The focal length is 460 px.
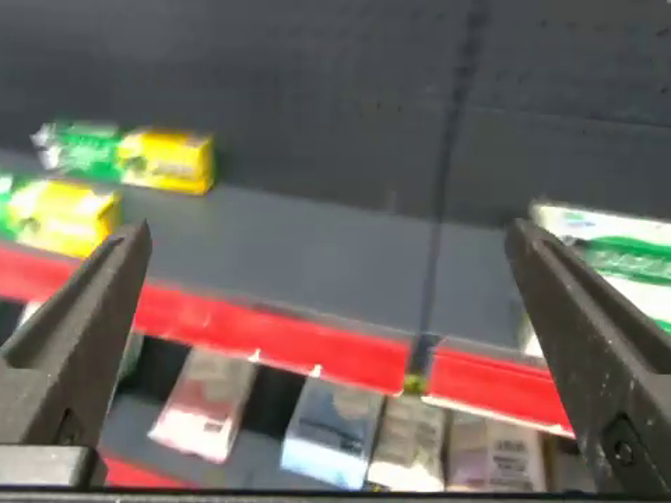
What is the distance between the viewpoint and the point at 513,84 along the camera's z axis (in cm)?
47.9

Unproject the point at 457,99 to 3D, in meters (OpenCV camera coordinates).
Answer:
(0.129, -0.162, 0.497)

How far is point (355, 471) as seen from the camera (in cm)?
67.7

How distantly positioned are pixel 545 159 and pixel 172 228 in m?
0.392

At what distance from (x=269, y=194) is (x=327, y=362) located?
184 millimetres

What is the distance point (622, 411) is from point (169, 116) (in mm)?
576

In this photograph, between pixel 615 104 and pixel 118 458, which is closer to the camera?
pixel 615 104

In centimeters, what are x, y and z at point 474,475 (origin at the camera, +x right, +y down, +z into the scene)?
(18.4, 30.0, 62.5)

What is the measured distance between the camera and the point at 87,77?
0.548 metres

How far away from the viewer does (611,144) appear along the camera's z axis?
0.490 meters

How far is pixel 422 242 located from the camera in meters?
0.400

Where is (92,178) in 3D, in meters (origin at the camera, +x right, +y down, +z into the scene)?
(-0.257, -0.078, 0.456)

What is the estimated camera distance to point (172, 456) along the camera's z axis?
67.5cm

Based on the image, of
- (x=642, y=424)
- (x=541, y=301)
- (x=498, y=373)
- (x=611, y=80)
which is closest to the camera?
(x=642, y=424)

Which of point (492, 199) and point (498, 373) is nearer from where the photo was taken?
point (498, 373)

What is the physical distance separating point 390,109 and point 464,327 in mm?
281

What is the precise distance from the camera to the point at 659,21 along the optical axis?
434mm

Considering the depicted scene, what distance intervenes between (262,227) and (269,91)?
20.1 cm

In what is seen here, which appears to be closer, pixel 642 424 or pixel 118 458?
pixel 642 424

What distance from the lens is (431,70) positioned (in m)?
0.481

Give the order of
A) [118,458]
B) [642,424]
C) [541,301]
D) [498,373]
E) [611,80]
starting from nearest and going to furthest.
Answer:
[642,424] < [541,301] < [498,373] < [611,80] < [118,458]

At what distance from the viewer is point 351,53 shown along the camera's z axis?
48.4 cm

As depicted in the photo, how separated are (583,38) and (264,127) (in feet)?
1.097
